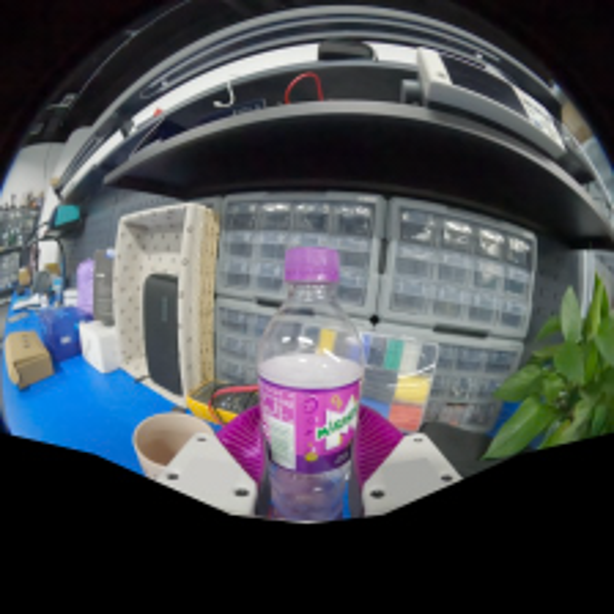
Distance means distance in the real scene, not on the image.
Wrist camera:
**What's the straight distance from the spot at <404, 116> over to the spot at <163, 453>? Roughly is fine.**
18 in

**In terms of depth, which comes first from the camera: the spot at <157, 459> or the spot at <154, 226>?**
the spot at <157, 459>

**What is the depth value of the spot at <404, 116>? Roughly is fine.**
7 in

**For my depth test, please say which of the spot at <163, 453> and the spot at <272, 269> is the farther object.**
the spot at <272, 269>

**i need the depth for the spot at <456, 387>
Roughly is fine.**
13 in

